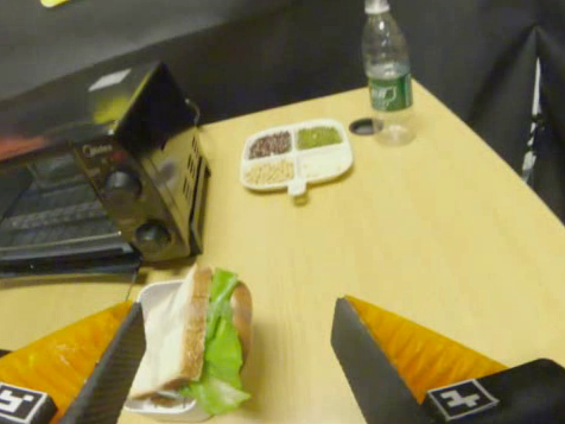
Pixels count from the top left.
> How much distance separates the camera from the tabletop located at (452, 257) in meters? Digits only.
0.357
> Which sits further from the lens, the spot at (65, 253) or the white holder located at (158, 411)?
spot at (65, 253)
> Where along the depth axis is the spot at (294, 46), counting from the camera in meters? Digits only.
0.669
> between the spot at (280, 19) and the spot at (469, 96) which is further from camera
spot at (469, 96)
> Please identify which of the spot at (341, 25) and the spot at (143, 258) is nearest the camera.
spot at (143, 258)
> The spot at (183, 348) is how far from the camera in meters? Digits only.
0.228
